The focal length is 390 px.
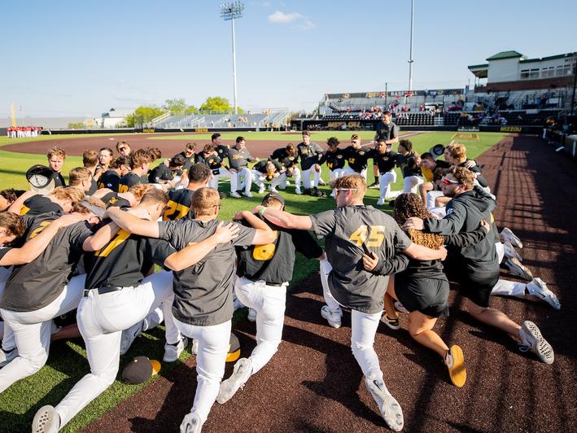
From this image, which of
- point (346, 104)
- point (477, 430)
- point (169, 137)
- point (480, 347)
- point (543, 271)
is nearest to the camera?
point (477, 430)

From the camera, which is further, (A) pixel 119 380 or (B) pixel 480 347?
(B) pixel 480 347

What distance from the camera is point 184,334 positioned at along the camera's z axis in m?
3.33

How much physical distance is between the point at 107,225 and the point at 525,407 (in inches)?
158

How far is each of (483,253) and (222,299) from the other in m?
3.04

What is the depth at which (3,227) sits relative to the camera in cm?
345

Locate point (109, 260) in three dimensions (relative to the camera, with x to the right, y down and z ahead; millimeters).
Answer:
(-1594, 394, 3366)

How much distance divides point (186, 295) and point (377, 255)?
177 centimetres

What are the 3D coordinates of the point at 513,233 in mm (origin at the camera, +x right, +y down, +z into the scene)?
(4423, 346, 8099)

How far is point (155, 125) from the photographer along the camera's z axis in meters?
66.7

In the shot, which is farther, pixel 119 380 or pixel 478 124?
pixel 478 124

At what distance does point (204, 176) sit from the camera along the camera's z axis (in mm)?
4667

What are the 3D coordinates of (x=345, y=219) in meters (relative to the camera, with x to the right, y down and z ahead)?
(0.53, 0.03, 3.73)

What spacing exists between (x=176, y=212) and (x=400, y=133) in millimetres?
41914

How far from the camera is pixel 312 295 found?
570 centimetres

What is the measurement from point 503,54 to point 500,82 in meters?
4.49

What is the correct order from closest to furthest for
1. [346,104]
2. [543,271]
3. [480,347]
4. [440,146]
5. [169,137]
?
[480,347] → [543,271] → [440,146] → [169,137] → [346,104]

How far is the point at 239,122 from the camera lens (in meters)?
65.2

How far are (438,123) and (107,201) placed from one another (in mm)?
56092

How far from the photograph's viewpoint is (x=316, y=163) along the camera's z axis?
41.5ft

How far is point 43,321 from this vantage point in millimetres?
3665

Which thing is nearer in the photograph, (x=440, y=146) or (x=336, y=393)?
(x=336, y=393)

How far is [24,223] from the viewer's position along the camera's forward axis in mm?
3748
